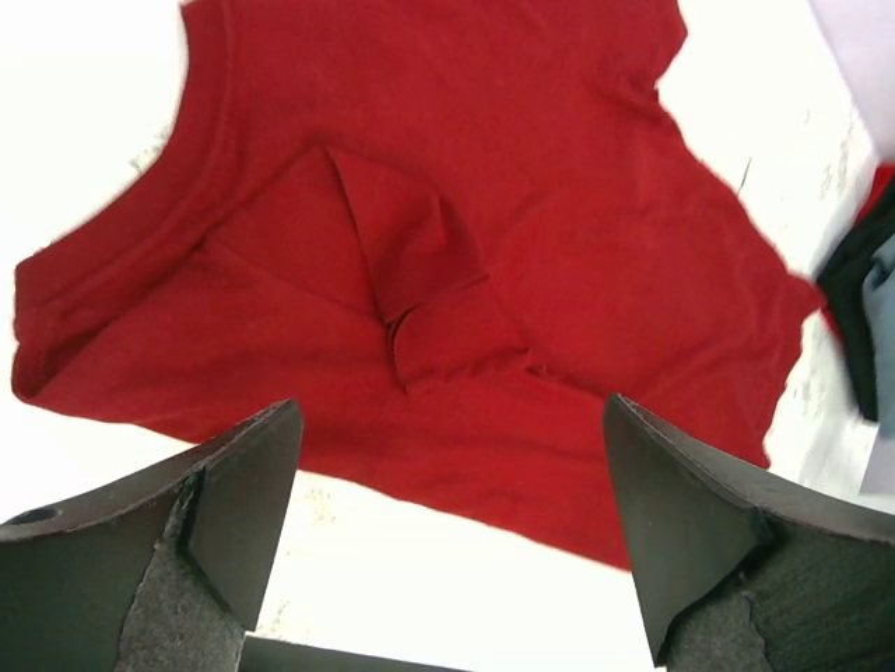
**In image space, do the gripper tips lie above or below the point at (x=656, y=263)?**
Below.

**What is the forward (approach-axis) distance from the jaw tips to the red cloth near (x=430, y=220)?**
0.174 m forward.

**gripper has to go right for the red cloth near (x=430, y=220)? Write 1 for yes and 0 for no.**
0

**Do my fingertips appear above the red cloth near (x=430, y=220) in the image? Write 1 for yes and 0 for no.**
0.

